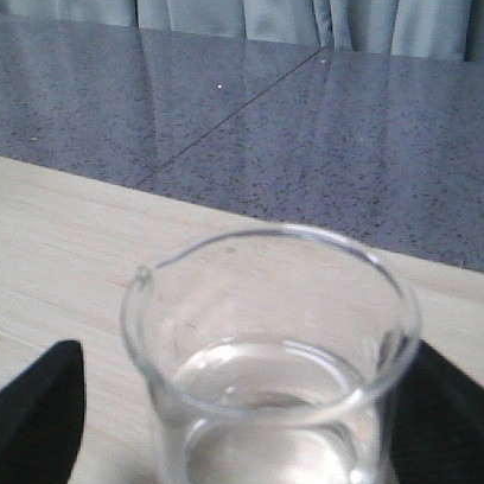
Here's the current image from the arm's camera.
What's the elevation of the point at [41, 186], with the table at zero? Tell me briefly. It's 0 millimetres up.
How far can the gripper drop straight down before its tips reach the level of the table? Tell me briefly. I'd estimate 31 millimetres.
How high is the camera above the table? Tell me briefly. The camera is at 119 millimetres.
